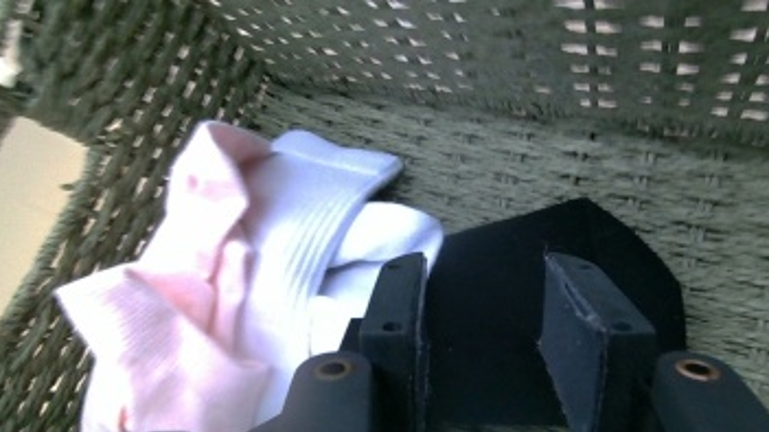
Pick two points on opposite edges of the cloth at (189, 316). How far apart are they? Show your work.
Physical size ≈ 14.9 cm
Opposite edges: (81, 422), (361, 150)
Apparent size = sqrt((361 - 81)^2 + (422 - 150)^2) = 390 px
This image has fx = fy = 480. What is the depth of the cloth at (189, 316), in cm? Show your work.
Depth = focal length * physical size / apparent size = 480 * 14.9 / 390 = 18.3 cm
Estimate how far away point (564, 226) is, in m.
0.17
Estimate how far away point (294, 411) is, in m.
0.06
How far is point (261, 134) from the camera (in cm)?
26.3
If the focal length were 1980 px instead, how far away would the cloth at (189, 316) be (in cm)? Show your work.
Depth = focal length * physical size / apparent size = 1980 * 14.9 / 390 = 75.6 cm
